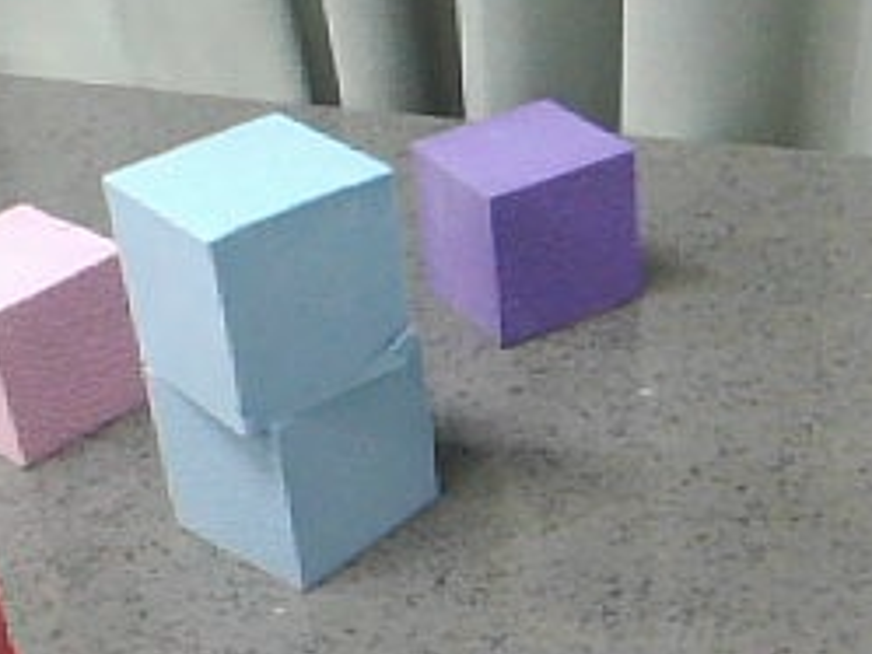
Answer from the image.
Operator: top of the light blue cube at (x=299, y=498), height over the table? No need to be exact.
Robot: 0.05 meters
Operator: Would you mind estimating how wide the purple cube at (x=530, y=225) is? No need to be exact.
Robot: 0.08 meters
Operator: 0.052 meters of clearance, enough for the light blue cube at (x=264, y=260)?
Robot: no
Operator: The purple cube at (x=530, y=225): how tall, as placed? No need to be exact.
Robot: 0.06 meters
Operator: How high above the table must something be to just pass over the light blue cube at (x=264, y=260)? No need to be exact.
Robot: 0.12 meters
